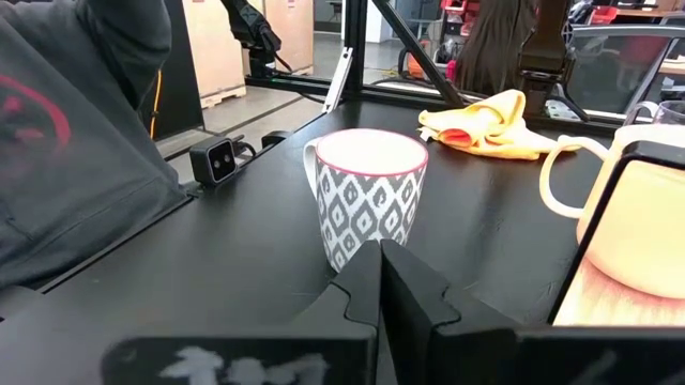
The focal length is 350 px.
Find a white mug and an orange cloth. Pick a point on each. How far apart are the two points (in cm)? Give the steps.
White mug: pixel (365, 164), depth ≈ 24.2 cm
Orange cloth: pixel (484, 129), depth ≈ 53.6 cm
Gap across the image ≈ 22.0 cm
Depth gap = 53.6 - 24.2 = 29.4 cm
Distance = √(gap across the image² + depth gap²) = √(22.0² + 29.4²) = 36.7 cm
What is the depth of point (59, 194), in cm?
53.4
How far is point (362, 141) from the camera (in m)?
0.272
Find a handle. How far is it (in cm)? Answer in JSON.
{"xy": [569, 142], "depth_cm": 24.7}
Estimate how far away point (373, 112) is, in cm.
68.1
